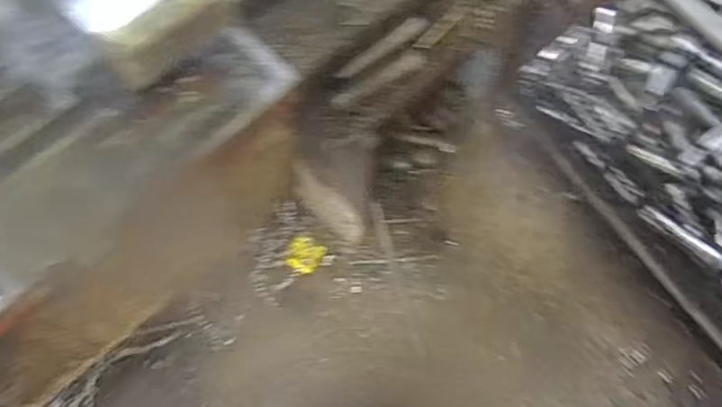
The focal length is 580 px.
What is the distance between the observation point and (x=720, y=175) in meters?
1.283

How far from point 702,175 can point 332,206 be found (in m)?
0.858

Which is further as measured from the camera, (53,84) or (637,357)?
(637,357)

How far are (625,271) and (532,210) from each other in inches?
10.34

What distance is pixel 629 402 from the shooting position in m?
1.336

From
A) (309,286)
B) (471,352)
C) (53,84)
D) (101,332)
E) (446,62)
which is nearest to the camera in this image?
(53,84)

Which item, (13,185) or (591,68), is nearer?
(13,185)

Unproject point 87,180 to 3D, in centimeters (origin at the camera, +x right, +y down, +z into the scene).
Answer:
(-27.8, -2.3, 59.1)

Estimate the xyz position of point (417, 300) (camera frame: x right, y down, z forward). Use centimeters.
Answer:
(13.5, 23.3, 139.7)

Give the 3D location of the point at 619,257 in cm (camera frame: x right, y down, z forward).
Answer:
(62.5, 13.1, 140.2)

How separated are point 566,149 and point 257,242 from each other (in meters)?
0.798

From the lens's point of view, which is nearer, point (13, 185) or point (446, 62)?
point (13, 185)

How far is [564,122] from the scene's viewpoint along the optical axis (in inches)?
55.06

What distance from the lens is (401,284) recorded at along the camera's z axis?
141.6 cm

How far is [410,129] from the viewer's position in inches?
55.44

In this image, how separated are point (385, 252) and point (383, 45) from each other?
555mm

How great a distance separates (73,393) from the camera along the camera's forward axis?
51.37 inches

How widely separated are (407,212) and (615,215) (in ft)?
1.642

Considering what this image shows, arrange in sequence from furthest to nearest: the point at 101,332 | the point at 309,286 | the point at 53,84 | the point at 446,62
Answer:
the point at 309,286 → the point at 446,62 → the point at 101,332 → the point at 53,84

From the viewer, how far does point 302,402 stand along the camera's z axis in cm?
135.7

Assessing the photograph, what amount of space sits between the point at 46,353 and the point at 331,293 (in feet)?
2.754

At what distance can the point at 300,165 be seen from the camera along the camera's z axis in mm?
1432

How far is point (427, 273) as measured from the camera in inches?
55.70
